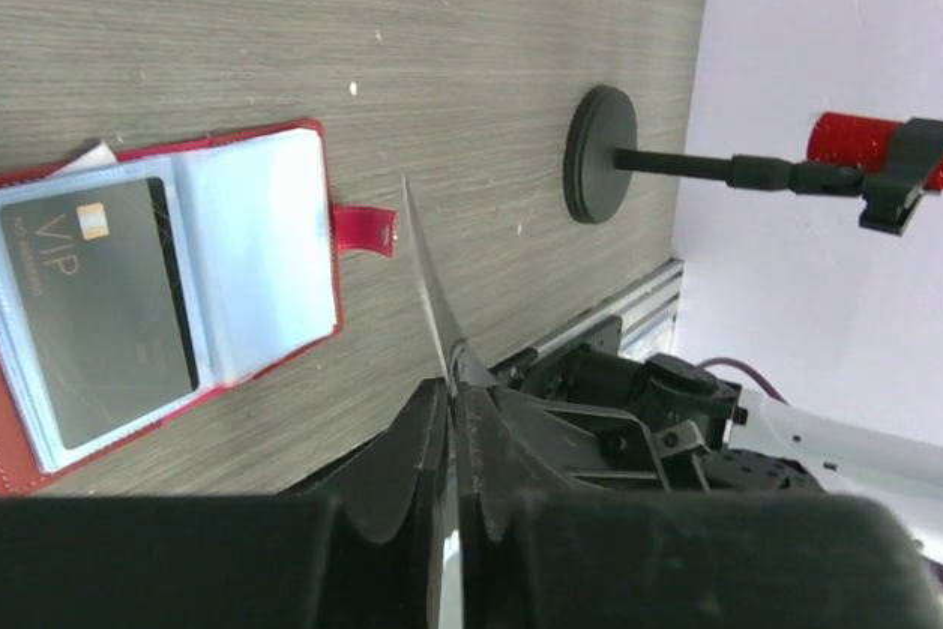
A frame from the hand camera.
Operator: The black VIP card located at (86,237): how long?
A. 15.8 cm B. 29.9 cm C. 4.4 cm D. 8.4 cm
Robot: D
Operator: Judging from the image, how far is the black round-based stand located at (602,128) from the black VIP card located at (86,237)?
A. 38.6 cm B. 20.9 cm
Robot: A
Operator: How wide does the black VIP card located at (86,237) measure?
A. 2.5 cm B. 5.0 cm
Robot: B
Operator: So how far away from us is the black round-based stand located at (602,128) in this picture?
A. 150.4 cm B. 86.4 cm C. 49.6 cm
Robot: C
